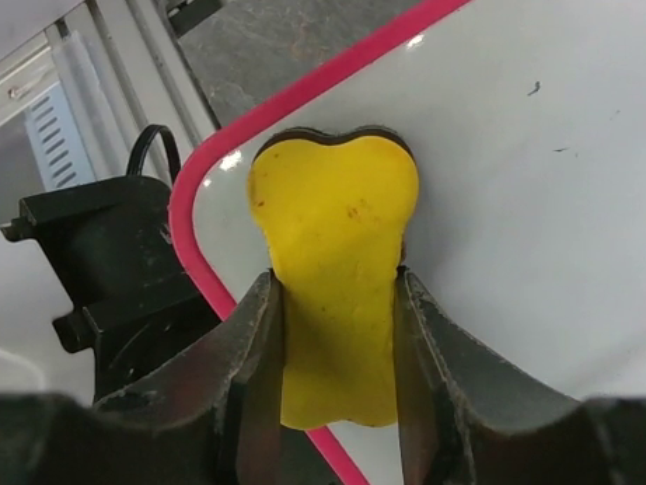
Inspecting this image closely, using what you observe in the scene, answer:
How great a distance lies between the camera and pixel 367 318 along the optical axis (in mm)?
139

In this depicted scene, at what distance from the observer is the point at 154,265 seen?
21.5cm

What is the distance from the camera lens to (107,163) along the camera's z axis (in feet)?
1.365

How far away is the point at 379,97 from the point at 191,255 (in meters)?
0.060

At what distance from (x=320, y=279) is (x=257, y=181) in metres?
0.026

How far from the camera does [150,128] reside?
0.316 meters

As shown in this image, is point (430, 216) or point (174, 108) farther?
point (174, 108)

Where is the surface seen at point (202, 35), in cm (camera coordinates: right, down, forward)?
(-8.5, -14.6, 42.5)

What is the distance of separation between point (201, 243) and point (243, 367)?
0.068 meters

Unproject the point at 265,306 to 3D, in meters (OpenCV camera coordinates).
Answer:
(-0.011, 0.012, 0.117)

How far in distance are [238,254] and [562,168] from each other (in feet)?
0.268

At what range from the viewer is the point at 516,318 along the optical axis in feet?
0.513

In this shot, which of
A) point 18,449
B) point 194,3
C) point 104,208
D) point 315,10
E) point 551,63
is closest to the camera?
point 18,449

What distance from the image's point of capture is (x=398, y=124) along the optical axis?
14.3 centimetres

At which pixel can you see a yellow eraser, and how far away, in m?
[335, 195], 0.134 m

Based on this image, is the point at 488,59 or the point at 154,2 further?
the point at 154,2

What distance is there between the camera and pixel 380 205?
13.4 cm

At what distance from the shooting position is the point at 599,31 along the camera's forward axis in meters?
0.130
